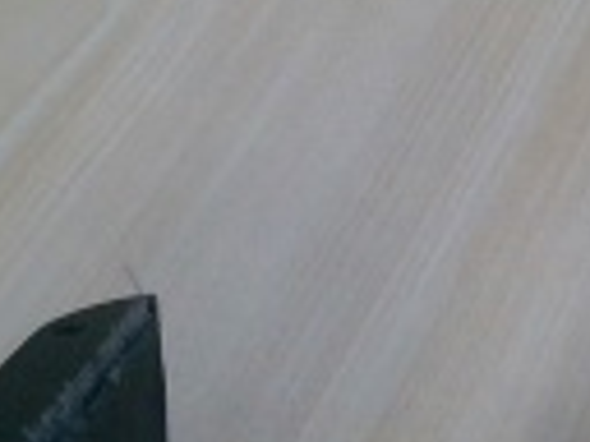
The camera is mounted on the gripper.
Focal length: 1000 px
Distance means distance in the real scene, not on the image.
> I want to know how far the spot at pixel <536, 232> is from the spot at pixel <306, 273>. Reply in plain English.
roughly 0.044 m
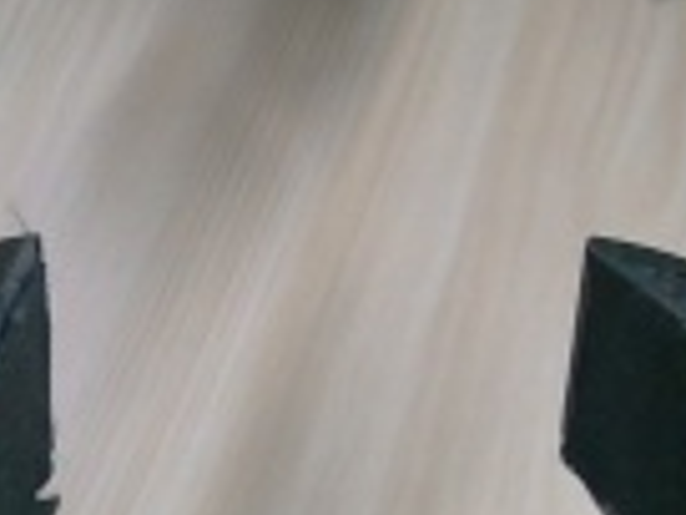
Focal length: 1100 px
> I want to know how far the spot at pixel <547, 249> is from the spot at pixel <83, 492>. Reply in plain English.
roughly 0.104 m
